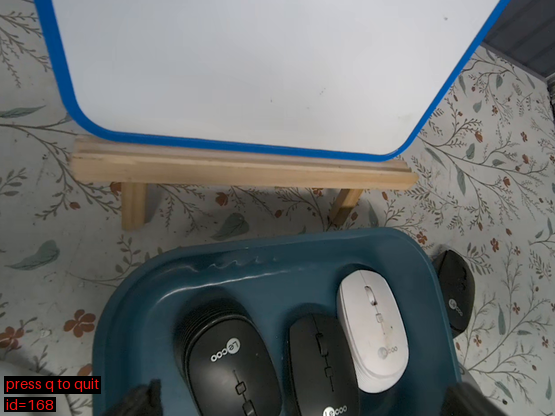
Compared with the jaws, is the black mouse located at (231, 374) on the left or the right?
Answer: left
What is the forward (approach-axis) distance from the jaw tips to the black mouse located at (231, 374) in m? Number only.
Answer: 0.079
